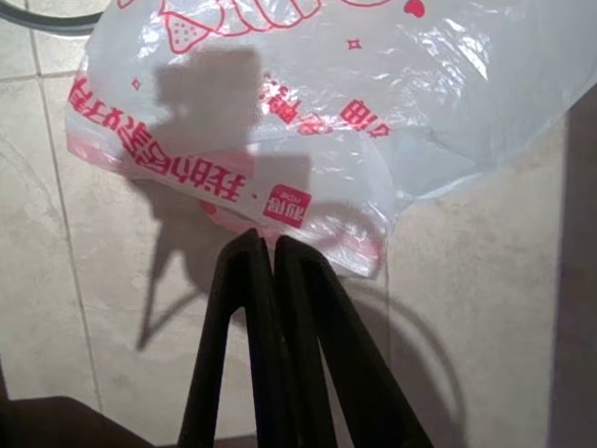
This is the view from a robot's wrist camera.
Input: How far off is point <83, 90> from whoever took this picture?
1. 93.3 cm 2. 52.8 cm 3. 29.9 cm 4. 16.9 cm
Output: 2. 52.8 cm
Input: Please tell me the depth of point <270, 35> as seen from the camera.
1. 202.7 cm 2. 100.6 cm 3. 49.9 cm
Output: 3. 49.9 cm
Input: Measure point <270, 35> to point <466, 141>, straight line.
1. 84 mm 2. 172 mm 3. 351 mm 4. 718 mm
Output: 2. 172 mm
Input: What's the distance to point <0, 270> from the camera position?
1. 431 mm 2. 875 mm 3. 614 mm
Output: 3. 614 mm
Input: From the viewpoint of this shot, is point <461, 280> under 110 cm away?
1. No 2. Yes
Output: 2. Yes
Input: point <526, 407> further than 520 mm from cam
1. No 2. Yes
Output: 2. Yes
